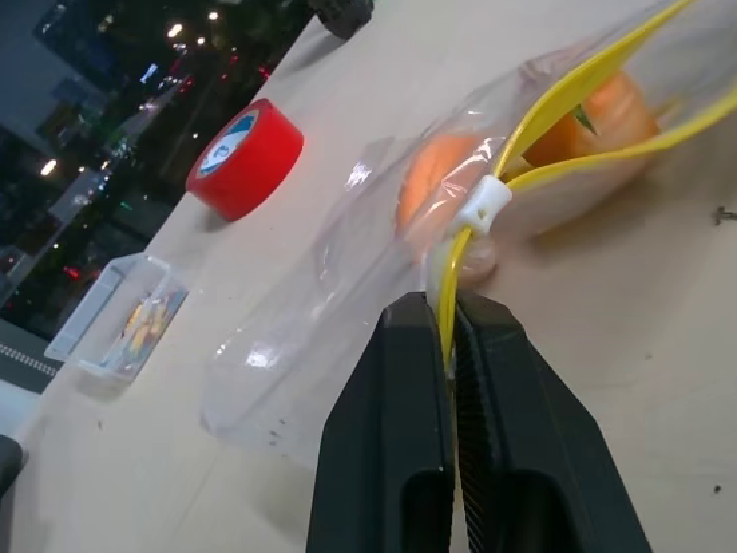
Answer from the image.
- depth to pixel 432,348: 74 mm
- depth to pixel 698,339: 137 mm
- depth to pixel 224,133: 510 mm
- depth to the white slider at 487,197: 95 mm
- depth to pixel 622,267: 166 mm
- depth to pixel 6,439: 463 mm
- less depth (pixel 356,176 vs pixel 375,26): pixel 356,176
